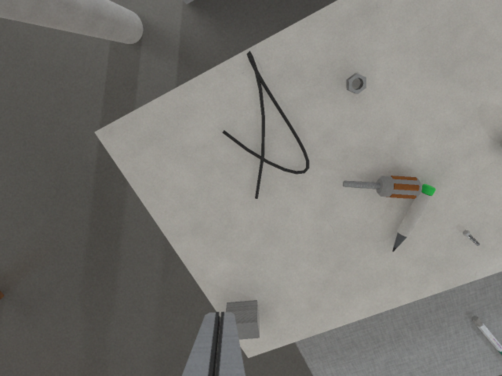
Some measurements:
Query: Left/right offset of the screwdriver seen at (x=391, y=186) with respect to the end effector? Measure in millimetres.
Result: Roughly 156 mm to the right for the screwdriver seen at (x=391, y=186).
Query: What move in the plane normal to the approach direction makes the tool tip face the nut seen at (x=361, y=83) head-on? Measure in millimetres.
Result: It needs 120 mm to the right and 71 mm up.
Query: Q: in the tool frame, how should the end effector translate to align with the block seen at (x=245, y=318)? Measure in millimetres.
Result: You'd go 9 mm to the right and 194 mm down.
